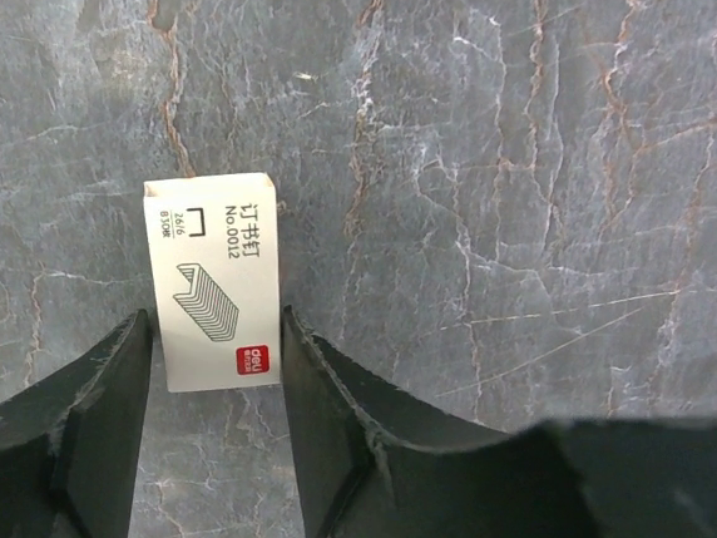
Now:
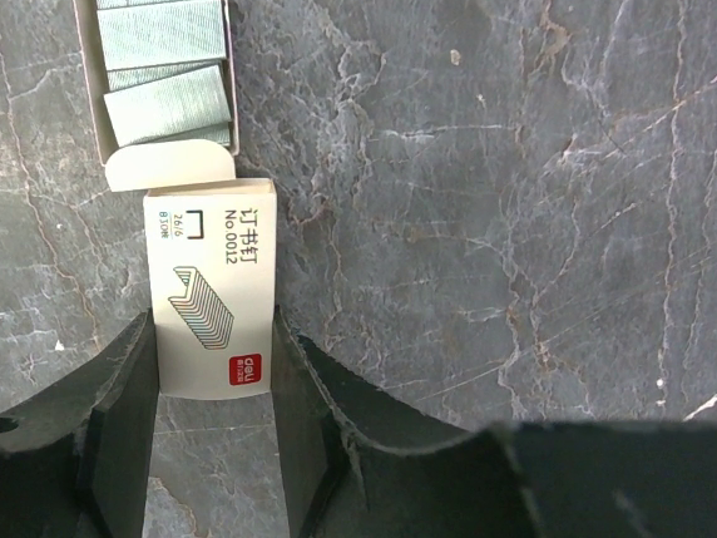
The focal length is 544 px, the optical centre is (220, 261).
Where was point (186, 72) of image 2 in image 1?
out of view
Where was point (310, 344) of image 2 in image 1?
on the gripper
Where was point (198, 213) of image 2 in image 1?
moved
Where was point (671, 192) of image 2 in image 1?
out of view
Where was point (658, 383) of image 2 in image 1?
out of view
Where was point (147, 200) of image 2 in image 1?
moved
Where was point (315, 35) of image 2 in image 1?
out of view
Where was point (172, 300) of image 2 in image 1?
moved
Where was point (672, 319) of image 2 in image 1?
out of view
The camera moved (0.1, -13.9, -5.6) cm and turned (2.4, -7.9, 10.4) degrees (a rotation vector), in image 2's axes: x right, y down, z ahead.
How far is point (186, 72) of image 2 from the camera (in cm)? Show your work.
Match in image 1: out of view, so can't triangulate
Depth ~ 11.6 cm
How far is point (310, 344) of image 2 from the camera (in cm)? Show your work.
Match in image 1: it moves with the camera, so can't triangulate
Depth ~ 11.5 cm
